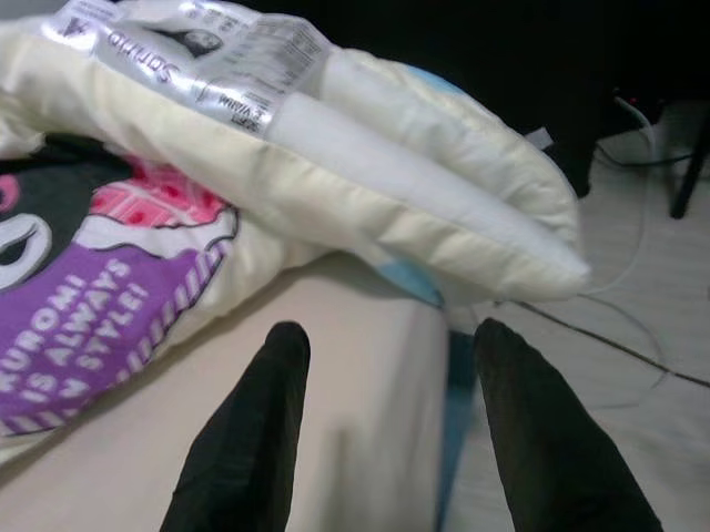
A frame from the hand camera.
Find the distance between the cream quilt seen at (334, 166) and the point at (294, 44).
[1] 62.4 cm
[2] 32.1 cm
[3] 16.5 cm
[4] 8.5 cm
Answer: [4] 8.5 cm
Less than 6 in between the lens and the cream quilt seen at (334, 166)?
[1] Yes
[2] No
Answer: [2] No
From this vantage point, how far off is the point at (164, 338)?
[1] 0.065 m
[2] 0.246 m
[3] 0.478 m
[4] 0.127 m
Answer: [2] 0.246 m
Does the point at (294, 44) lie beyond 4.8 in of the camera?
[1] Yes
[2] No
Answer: [1] Yes
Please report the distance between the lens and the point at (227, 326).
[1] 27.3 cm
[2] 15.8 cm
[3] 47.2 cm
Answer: [1] 27.3 cm
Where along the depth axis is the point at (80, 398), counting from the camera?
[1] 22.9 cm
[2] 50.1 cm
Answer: [1] 22.9 cm
